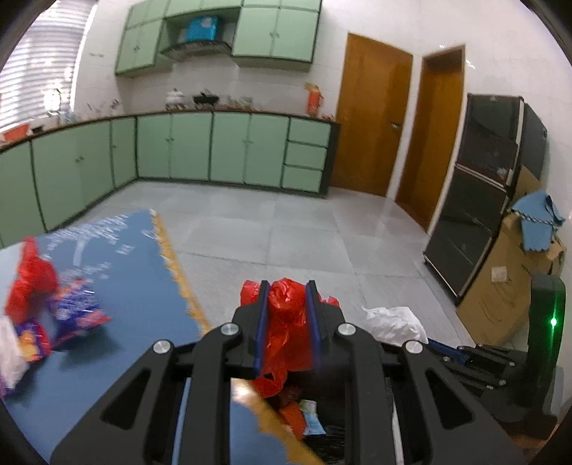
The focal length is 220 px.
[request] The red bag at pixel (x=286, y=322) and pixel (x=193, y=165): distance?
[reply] 7.4 ft
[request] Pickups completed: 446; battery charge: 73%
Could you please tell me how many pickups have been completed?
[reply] 446 pickups
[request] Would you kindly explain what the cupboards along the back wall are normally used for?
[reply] They are normally used for storing things such as dishes, cookware and food.
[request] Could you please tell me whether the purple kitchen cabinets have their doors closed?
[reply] The kitchen cabinets are actually light green, and their doors look closed.
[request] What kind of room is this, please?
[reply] A kitchen
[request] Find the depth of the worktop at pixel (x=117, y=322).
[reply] 0.6 ft
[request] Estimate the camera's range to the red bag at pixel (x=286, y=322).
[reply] 0.4 ft
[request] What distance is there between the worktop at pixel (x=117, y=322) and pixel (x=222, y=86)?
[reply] 8.9 ft
